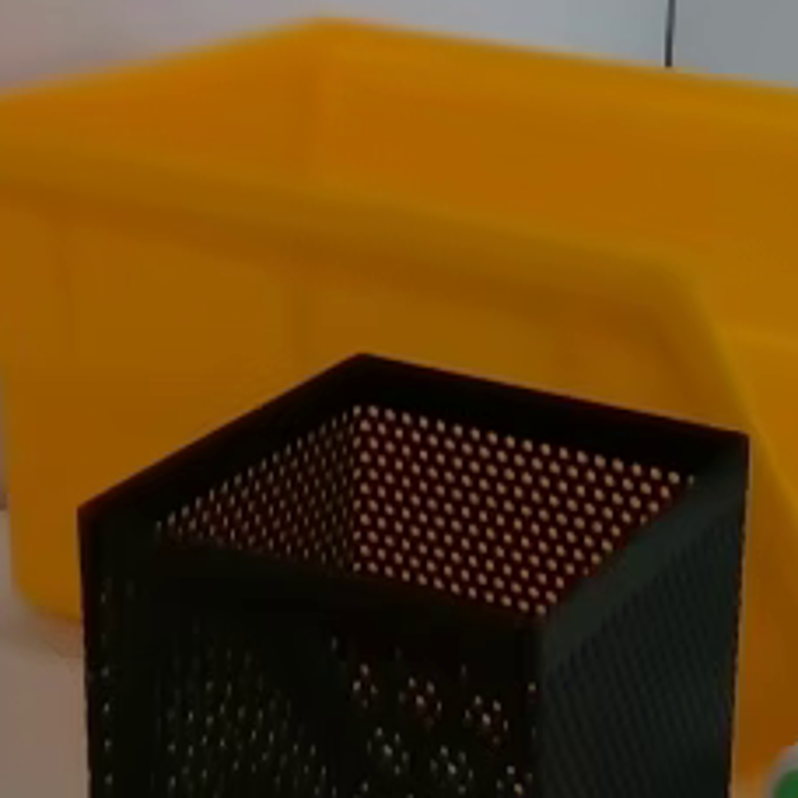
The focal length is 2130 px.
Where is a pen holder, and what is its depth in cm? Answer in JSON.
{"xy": [418, 617], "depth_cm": 26.9}
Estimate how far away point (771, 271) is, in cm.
50.6
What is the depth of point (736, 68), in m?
0.879
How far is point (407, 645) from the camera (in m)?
0.271
